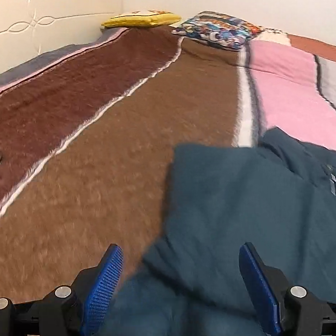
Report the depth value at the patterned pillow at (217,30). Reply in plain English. The distance from the camera to the patterned pillow at (217,30) is 36.4in.
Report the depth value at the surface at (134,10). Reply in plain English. The distance from the camera to the surface at (134,10) is 49.4in.
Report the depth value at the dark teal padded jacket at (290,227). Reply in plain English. The distance from the camera to the dark teal padded jacket at (290,227) is 8.6in.
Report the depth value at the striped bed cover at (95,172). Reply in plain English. The distance from the camera to the striped bed cover at (95,172) is 12.0in.
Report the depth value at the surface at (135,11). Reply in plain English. The distance from the camera to the surface at (135,11) is 41.2in.
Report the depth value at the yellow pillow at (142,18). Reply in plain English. The distance from the camera to the yellow pillow at (142,18) is 39.3in.
